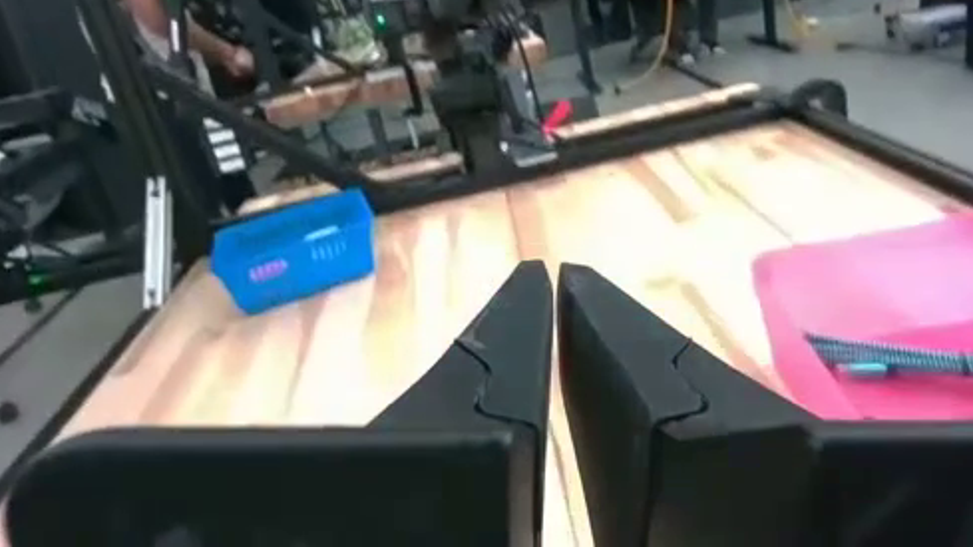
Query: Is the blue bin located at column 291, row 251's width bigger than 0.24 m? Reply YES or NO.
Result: NO
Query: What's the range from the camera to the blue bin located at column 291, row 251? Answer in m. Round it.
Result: 0.59 m.
